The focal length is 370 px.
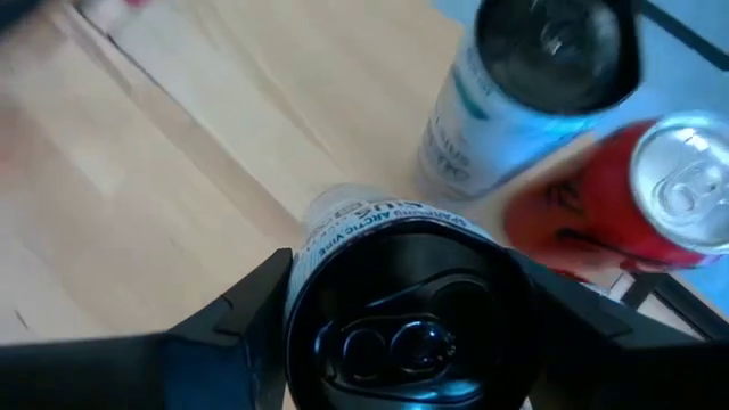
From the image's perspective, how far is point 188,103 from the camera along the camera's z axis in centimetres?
27.9

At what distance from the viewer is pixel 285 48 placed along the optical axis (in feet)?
0.938

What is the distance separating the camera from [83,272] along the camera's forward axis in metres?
0.398

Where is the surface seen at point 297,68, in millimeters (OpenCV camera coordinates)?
(-51, -104, 283)

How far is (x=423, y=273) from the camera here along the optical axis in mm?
81

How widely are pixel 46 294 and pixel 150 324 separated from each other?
0.120 metres

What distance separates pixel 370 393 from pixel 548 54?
0.109 metres

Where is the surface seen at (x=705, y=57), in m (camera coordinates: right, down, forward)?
(1.156, -0.501, 1.245)

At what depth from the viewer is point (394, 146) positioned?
27.1 cm

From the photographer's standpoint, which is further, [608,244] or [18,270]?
[18,270]

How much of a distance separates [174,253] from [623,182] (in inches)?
16.02

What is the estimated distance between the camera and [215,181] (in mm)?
417

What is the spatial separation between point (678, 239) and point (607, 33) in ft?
0.263

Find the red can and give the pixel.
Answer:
(673, 195)

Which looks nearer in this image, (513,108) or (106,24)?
(513,108)

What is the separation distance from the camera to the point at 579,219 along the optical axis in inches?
6.64

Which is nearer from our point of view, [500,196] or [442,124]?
[442,124]

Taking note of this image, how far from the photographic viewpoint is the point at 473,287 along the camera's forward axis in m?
0.081
